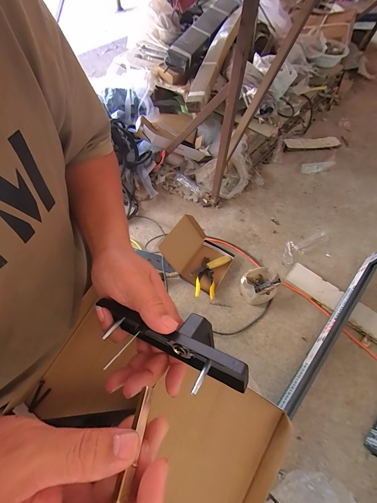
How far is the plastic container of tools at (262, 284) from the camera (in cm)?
89.0
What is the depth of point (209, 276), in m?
0.909
